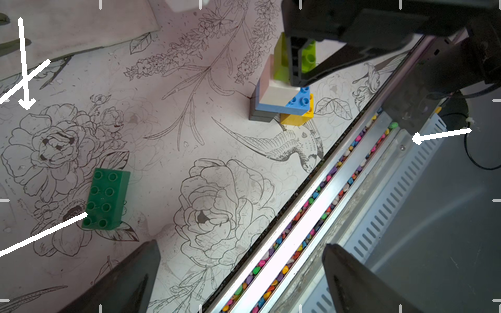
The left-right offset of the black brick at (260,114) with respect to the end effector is 2.4 cm right.
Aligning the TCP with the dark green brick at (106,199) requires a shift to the left.
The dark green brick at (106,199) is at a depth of 19.9 cm.
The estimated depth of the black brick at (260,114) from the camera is 23.4 cm.
